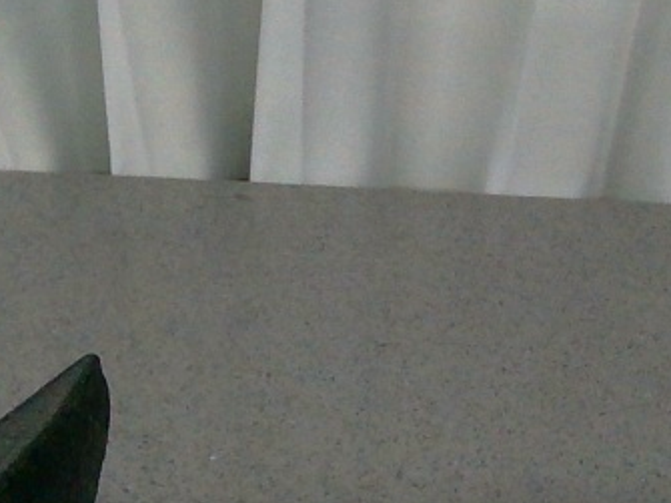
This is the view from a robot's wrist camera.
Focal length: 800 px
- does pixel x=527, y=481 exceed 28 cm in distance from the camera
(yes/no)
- yes
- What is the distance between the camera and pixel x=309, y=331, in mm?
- I'd estimate 539 mm.
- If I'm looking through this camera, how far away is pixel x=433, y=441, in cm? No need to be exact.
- I'd estimate 46 cm.
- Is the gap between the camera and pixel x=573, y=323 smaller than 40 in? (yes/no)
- yes
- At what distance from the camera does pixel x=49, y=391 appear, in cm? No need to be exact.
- I'd estimate 9 cm.
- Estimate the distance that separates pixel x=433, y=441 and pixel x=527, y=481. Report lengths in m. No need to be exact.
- It's about 0.06 m.
